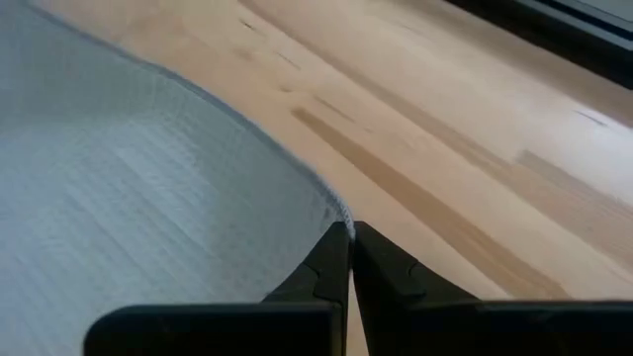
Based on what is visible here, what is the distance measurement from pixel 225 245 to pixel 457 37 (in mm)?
192

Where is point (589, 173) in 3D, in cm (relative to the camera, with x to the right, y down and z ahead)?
(13.3, -0.3, 15.9)

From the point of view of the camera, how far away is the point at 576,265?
14.3cm

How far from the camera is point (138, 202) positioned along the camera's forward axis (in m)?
0.177

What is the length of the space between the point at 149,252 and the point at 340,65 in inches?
6.20

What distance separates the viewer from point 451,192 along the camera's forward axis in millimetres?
165

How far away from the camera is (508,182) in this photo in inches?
6.43

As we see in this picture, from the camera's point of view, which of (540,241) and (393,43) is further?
(393,43)

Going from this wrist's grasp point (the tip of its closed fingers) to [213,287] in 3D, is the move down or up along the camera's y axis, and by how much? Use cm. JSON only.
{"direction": "down", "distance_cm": 3.2}

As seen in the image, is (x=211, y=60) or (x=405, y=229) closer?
(x=405, y=229)

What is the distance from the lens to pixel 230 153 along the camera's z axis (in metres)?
0.186

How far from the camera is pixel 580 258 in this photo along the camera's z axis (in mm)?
143

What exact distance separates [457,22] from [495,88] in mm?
60

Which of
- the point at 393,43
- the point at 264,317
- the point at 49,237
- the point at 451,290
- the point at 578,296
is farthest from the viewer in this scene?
the point at 393,43

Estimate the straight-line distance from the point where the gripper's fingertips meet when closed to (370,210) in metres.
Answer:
0.059

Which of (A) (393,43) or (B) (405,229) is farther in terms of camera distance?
(A) (393,43)

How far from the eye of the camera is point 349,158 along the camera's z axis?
0.181 metres

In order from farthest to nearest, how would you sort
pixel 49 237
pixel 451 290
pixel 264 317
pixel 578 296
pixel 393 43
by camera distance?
pixel 393 43 → pixel 49 237 → pixel 578 296 → pixel 451 290 → pixel 264 317

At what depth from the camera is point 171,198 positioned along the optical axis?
17.7cm

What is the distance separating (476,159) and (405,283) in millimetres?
128

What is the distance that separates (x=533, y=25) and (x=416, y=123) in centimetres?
10.8

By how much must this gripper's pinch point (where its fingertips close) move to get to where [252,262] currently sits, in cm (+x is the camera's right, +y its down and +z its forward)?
(-4.4, 2.1, 4.7)

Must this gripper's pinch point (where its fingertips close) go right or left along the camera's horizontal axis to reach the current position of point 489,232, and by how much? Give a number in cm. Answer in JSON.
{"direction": "right", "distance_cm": 6.9}

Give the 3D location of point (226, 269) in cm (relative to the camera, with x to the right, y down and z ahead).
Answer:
(-4.5, 4.3, 15.6)

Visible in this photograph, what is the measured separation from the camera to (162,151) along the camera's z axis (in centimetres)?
19.1

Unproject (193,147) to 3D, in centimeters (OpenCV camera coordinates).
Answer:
(-7.5, -1.9, 19.1)

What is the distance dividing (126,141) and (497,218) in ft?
0.696
